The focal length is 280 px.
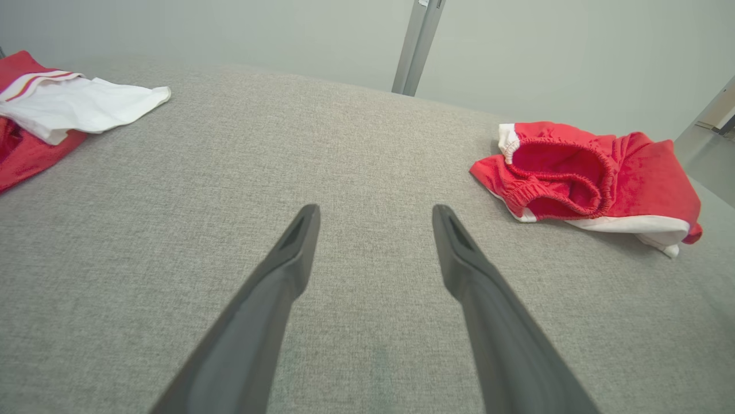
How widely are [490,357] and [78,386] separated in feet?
0.57

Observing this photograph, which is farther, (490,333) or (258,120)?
(258,120)

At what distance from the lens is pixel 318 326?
15.5 cm

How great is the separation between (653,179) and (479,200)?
0.16 m

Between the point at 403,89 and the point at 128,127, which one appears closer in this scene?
the point at 128,127

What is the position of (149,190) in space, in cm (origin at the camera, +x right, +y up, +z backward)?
(-15.1, 0.5, -19.1)

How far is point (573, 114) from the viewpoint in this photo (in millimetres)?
852

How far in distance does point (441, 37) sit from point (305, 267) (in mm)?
762

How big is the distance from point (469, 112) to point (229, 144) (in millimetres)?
354

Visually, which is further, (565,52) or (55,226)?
(565,52)

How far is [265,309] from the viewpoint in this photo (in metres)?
0.07

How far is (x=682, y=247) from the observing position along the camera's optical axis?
28.0 cm

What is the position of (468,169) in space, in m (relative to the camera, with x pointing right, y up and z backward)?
(0.104, 0.029, -0.289)

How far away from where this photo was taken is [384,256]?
0.19 meters

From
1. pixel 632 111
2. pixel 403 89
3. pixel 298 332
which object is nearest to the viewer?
pixel 298 332

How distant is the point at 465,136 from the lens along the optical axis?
0.35 metres

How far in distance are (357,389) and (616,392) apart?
16.4cm

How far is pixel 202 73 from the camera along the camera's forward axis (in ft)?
1.15

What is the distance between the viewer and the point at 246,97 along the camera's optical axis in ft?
1.02

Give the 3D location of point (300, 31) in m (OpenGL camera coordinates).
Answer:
(-0.158, 0.389, -0.652)

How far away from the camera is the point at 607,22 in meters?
0.69

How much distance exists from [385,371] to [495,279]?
0.11 metres

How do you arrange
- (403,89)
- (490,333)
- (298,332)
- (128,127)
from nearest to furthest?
(490,333) < (298,332) < (128,127) < (403,89)
